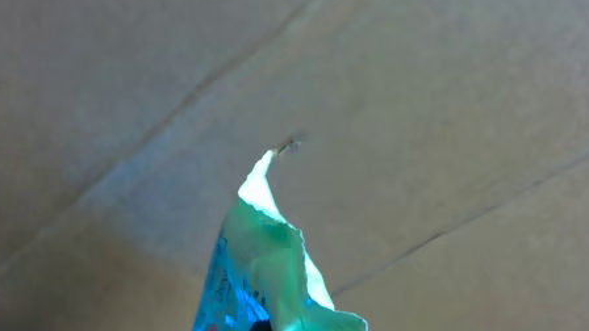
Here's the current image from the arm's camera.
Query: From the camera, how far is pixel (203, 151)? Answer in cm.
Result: 19.9
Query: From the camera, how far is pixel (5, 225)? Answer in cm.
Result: 21.9
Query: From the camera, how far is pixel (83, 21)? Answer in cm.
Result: 16.9
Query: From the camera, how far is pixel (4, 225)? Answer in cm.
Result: 21.9
